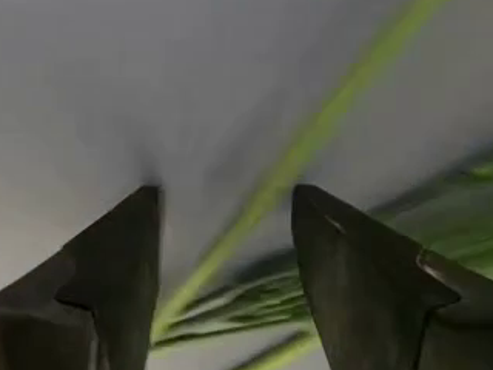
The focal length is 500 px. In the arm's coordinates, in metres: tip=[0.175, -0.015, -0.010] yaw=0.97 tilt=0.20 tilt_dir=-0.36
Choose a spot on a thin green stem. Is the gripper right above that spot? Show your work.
Thin green stem: pixel (328, 119)
Where the gripper would land: (223, 199)
Gap right in the picture ≈ 0.021 m
Gap up in the picture ≈ 0.021 m
Picture right, in the arm's axes = (cos(yaw), sin(yaw)) = (cos(0.97), sin(0.97)) = (0.565, 0.825)
Picture up, in the arm's axes = (-sin(yaw), cos(yaw)) = (-0.825, 0.565)
Move = gap right × picture right + gap up × picture up = 0.021 × (0.565, 0.825) + 0.021 × (-0.825, 0.565) = (-0.005, 0.029) m
Goal = tip + move = (0.175, -0.015) + (-0.005, 0.029) = (0.170, 0.014) m
Distance to move = √((-0.005)² + 0.029²) = 0.029 m
Lined up (within 0.02 m)? 0.029 ≥ 0.02, so no
